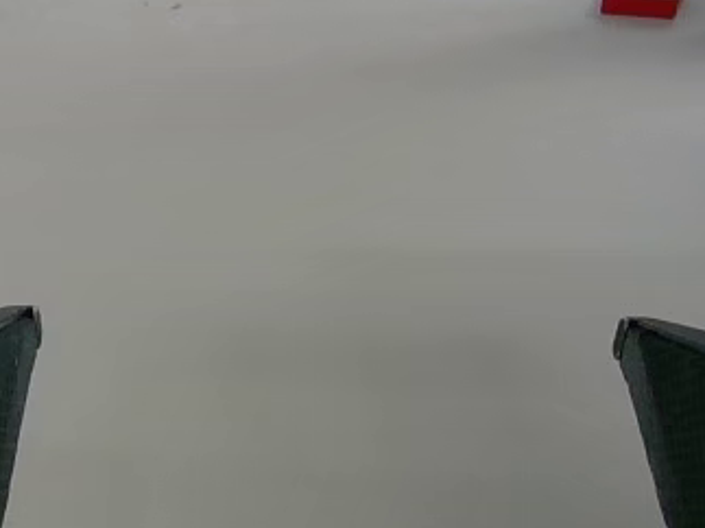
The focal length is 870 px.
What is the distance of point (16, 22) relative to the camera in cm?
41.8

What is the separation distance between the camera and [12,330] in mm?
88

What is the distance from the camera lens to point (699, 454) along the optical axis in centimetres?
8.8

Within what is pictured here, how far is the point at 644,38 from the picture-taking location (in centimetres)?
34.4

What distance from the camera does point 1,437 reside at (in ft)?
0.271

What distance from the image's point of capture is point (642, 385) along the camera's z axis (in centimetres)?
10.1

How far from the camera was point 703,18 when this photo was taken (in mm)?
356

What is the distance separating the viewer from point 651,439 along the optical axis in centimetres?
10.0
